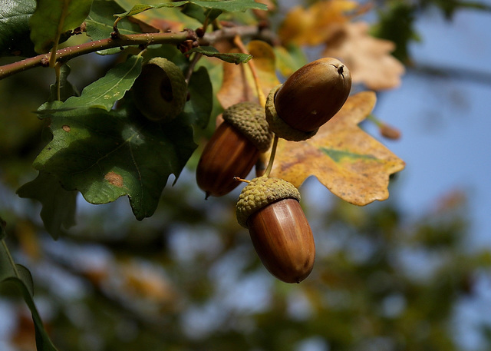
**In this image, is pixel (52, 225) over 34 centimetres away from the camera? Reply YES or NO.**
NO

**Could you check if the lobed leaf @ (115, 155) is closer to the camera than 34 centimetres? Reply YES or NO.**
YES

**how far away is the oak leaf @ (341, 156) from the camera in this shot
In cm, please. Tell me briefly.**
Depth: 22.2 centimetres.

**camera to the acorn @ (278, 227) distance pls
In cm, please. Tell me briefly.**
Around 18.5 centimetres.

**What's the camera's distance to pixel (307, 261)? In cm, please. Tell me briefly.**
Close to 18.5 centimetres.

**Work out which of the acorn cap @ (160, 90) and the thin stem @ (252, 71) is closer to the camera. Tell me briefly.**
The acorn cap, it seems.

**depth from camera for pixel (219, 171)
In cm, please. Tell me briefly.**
Depth: 20.5 centimetres.

